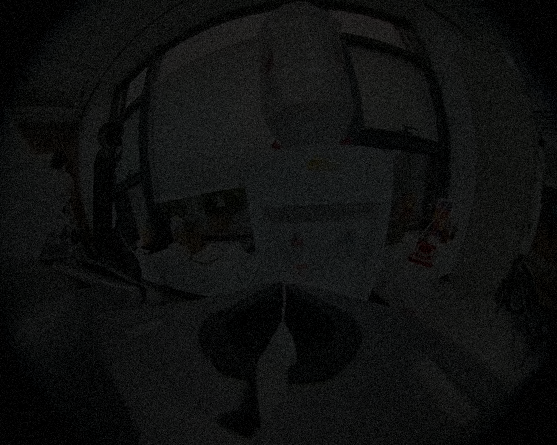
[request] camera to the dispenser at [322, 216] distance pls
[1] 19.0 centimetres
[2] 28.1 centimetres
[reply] [2]
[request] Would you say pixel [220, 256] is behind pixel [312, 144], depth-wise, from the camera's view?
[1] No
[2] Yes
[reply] [2]
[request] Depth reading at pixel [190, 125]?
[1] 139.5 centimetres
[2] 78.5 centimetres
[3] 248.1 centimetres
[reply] [2]
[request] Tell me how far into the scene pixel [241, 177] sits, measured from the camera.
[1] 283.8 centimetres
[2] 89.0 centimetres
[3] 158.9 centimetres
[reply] [2]
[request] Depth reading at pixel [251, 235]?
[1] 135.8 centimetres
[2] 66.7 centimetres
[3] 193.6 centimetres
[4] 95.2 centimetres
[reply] [4]
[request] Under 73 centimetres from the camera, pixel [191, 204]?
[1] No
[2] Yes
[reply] [1]
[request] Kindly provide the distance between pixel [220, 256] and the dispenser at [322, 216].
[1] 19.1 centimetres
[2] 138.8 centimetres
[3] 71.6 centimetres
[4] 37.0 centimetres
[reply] [3]
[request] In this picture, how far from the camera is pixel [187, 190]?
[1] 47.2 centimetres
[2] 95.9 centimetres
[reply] [2]
